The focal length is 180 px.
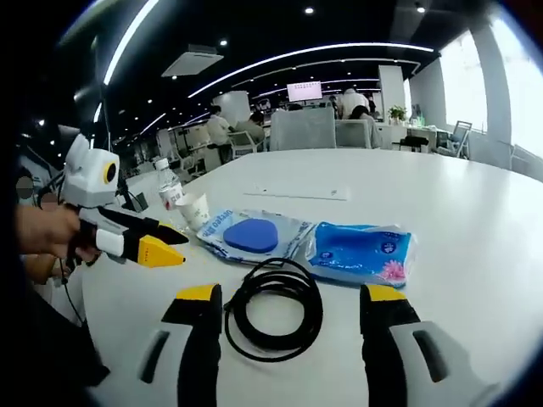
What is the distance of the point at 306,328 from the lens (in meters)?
0.159

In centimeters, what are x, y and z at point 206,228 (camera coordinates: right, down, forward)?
(-16.4, 4.4, 34.5)

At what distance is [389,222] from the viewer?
0.307 meters

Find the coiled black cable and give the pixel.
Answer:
(273, 307)

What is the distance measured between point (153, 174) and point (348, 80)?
17.646ft

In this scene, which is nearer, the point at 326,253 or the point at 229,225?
the point at 326,253

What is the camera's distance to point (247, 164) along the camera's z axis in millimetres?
897

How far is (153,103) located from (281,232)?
581.9cm

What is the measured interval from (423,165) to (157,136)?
19.855 ft

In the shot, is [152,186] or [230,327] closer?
[230,327]

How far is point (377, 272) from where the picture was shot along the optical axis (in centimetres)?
19.4

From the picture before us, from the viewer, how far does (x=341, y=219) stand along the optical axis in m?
0.345

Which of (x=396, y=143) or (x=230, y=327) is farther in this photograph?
(x=396, y=143)

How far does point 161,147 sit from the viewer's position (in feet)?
13.757

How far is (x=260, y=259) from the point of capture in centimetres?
26.8

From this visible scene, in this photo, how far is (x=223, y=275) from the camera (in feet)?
0.844

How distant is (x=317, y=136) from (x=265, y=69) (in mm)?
4234

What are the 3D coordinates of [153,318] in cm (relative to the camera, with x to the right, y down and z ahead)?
(-20.4, 17.1, 17.8)
